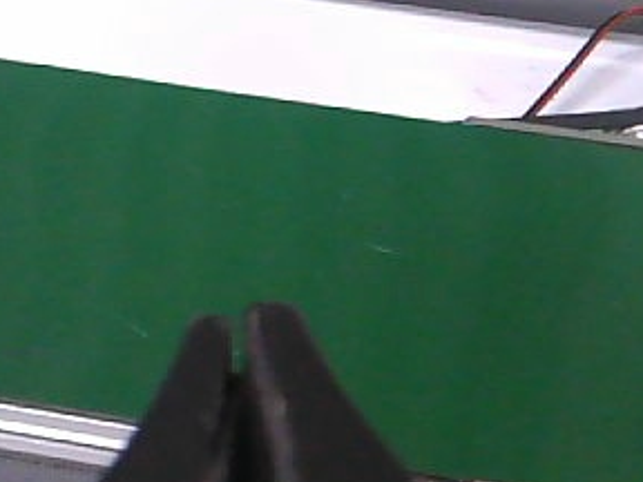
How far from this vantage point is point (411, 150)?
394 millimetres

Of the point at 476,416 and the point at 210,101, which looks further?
the point at 210,101

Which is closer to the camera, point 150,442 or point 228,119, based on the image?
point 150,442

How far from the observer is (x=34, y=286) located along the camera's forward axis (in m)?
0.330

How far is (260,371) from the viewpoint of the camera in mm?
99

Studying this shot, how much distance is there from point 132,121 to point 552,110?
227 mm

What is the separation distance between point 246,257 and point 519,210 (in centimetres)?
9.6

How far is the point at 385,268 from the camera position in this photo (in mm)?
353

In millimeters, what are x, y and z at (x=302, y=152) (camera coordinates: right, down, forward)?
(-7, -31, 387)

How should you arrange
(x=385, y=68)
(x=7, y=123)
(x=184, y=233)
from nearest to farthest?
(x=184, y=233)
(x=7, y=123)
(x=385, y=68)

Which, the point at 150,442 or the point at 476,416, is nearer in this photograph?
the point at 150,442

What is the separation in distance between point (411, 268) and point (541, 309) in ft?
0.132

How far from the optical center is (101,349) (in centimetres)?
31.8

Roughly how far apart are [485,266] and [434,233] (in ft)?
0.066

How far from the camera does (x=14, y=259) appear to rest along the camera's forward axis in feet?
1.107

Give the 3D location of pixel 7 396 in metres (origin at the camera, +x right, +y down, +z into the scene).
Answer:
(-0.086, 0.042, 0.304)

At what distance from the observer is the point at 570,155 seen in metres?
0.401

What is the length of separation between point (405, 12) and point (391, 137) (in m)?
0.201

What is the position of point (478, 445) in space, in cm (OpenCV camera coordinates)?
(4.2, 5.4, 31.1)

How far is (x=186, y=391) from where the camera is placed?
9.5 centimetres

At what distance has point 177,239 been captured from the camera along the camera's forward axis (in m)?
0.351

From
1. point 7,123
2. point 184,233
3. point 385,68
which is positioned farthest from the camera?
point 385,68

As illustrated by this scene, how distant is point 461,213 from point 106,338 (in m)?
0.127
